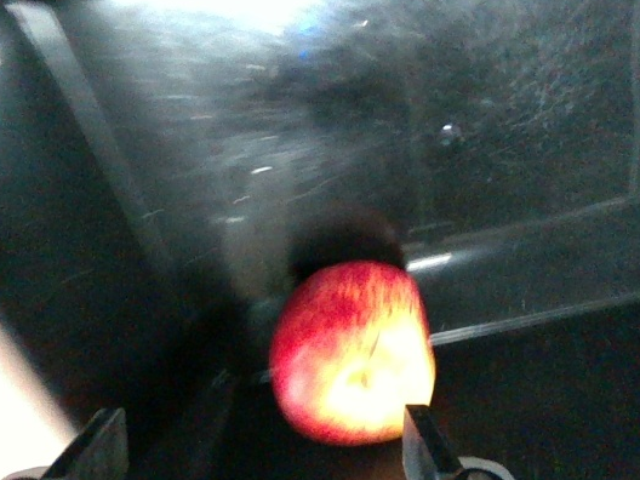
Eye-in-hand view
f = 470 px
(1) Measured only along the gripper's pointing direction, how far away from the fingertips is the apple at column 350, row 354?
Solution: 3.0 cm
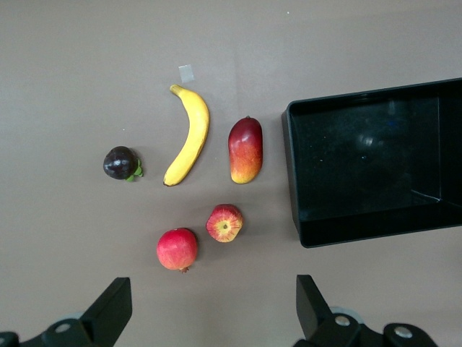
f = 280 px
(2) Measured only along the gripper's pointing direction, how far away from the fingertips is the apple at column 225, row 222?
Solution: 34.7 cm
